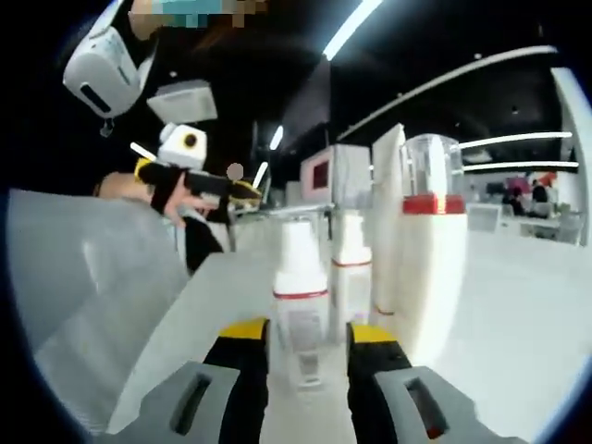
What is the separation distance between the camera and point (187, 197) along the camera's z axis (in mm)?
272

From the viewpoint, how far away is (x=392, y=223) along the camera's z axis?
140 millimetres

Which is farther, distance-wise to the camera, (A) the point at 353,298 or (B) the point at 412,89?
(B) the point at 412,89

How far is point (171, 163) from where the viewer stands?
0.23 metres

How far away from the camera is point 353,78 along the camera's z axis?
223.9 centimetres

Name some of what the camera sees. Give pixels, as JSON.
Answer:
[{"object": "small clear-capped bottle", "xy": [301, 277]}]

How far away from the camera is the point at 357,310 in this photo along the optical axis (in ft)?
0.48

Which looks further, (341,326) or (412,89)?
(412,89)

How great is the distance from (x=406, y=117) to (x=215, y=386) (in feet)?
14.11

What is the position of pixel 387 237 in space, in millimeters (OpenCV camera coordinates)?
(62, 4, 147)

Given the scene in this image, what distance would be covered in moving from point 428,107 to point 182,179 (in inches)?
154.04

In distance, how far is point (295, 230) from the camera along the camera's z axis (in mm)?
98

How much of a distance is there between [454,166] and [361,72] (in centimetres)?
309.3

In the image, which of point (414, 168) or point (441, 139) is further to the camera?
point (414, 168)

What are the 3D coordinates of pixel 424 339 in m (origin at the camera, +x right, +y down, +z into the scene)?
(0.081, 0.075, 0.105)

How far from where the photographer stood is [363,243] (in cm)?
14.5

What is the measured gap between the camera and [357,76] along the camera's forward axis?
85.57 inches

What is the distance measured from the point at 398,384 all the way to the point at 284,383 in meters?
0.10
